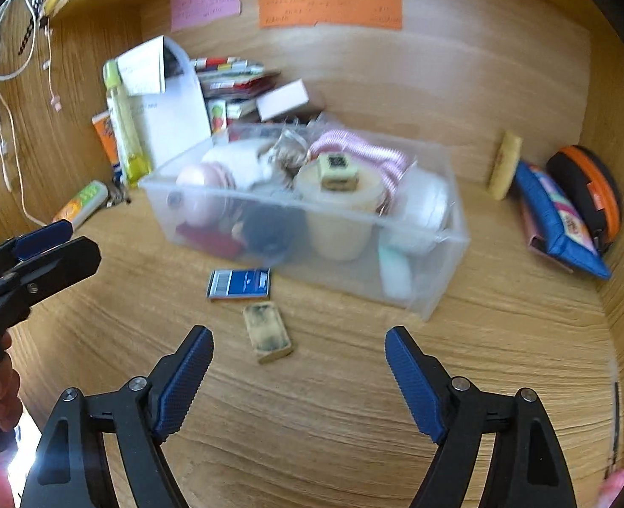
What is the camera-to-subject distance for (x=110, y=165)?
0.35 meters

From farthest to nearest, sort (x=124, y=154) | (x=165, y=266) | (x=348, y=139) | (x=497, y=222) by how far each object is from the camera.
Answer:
(x=124, y=154) → (x=497, y=222) → (x=348, y=139) → (x=165, y=266)

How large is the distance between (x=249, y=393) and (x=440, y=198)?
0.18 metres

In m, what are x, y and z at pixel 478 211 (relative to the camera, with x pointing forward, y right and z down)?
(0.290, 0.219, -0.057)

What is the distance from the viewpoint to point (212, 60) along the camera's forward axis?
30.7 cm

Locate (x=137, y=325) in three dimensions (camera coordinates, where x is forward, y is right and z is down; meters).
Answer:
(0.170, -0.139, 0.057)

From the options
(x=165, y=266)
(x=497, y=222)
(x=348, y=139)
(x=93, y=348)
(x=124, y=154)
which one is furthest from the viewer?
(x=124, y=154)

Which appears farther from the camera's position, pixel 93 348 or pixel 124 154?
pixel 124 154

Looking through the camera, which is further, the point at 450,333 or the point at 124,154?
the point at 124,154

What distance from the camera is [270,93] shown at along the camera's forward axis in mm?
302

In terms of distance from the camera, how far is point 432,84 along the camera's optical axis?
11.25 inches

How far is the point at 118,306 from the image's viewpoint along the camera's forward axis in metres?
0.18

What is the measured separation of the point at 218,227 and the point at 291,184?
0.08m

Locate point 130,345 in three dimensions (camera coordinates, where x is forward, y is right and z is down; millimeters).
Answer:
(156, -138, 69)

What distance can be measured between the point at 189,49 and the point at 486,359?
0.59m

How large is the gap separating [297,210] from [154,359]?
0.14 meters

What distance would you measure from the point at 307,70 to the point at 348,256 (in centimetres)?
31.9

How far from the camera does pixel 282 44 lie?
0.30 meters

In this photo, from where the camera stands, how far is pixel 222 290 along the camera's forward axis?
19.1 centimetres

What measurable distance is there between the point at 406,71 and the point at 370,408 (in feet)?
1.29

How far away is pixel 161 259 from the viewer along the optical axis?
0.742ft

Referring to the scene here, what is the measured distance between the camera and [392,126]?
0.35 metres
